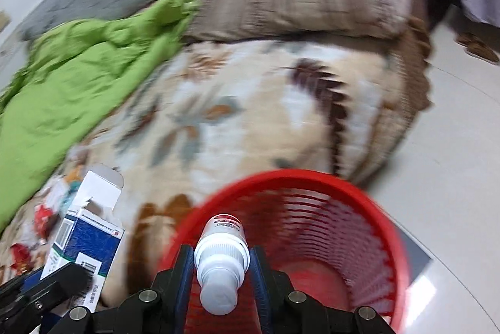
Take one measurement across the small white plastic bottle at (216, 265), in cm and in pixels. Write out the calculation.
Real size: about 2.7 cm
Endpoints: (196, 269), (250, 260)
Apparent size = sqrt((250 - 196)^2 + (269 - 260)^2) = 55 px
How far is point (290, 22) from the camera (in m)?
0.306
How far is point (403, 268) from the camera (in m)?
0.114
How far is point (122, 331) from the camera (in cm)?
6.1
